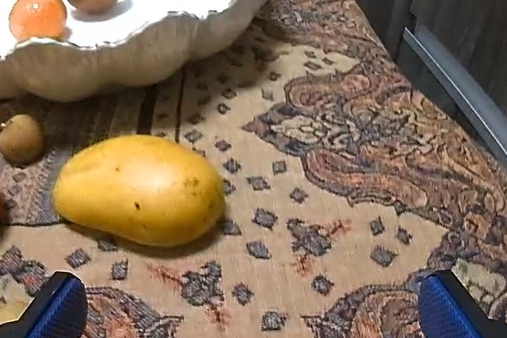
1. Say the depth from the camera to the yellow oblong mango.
About 16.5 centimeters from the camera.
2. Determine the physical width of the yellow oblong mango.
Roughly 4.4 centimeters.
